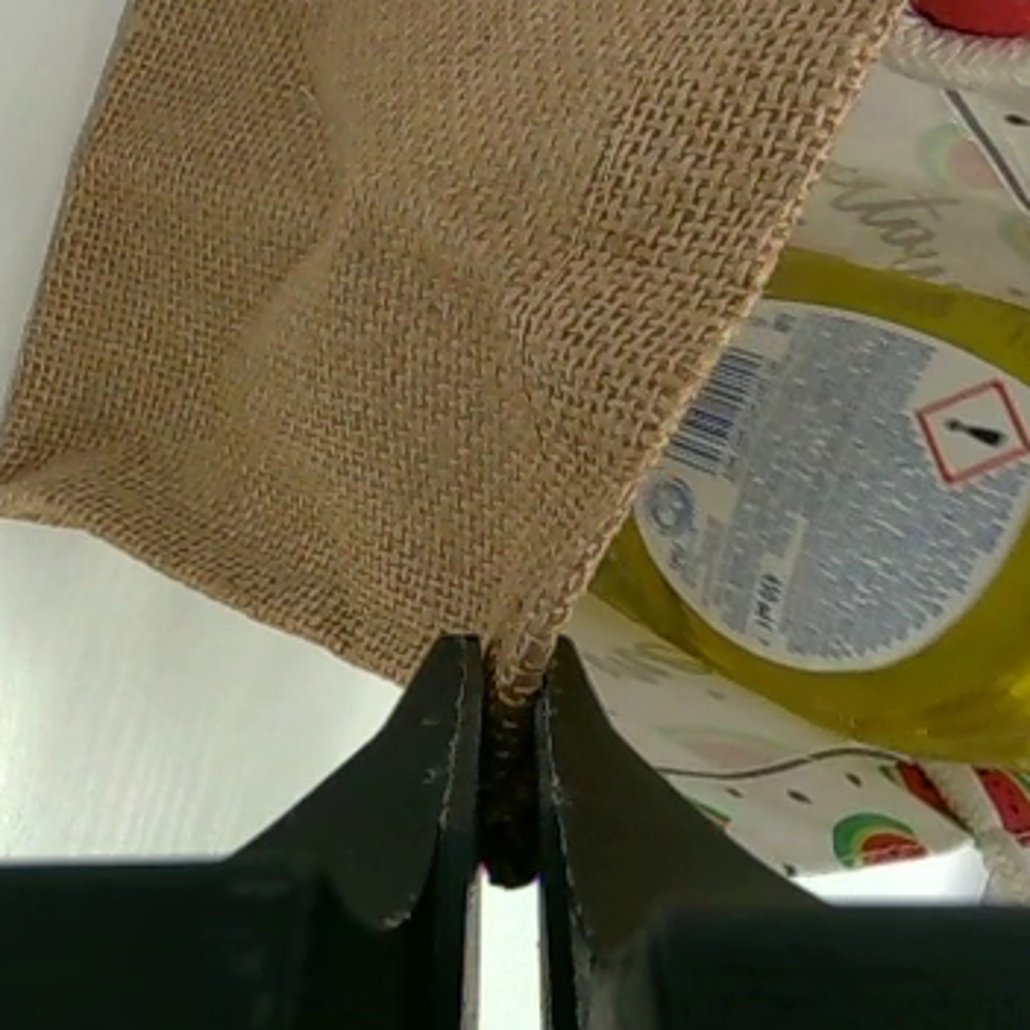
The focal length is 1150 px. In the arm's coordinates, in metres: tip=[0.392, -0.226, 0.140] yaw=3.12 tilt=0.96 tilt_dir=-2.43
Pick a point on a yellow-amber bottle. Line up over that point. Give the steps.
Yellow-amber bottle: pixel (952, 547)
Where the gripper would land: (293, 584)
Gap right in the image: about 0.110 m
Gap up in the image: about -0.008 m (measured parallel to the ground, though from here the point appears above the landing spot)
Image right, in the arm's axes = (cos(yaw), sin(yaw)) = (cos(3.12), sin(3.12)) = (-1.000, 0.022)
Image up, in the arm's axes = (-sin(yaw), cos(yaw)) = (-0.022, -1.000)
Move = gap right * image right + gap up * image up = 0.110 * (-1.000, 0.022) + (-0.008) * (-0.022, -1.000) = (-0.110, 0.010) m
Goal = tip + move = (0.392, -0.226) + (-0.110, 0.010) = (0.282, -0.216) m
Length of the move = sqrt((-0.110)^2 + 0.010^2) = 0.110 m
Lined up before the move (within 0.02 m)? 0.110 >= 0.02, so no
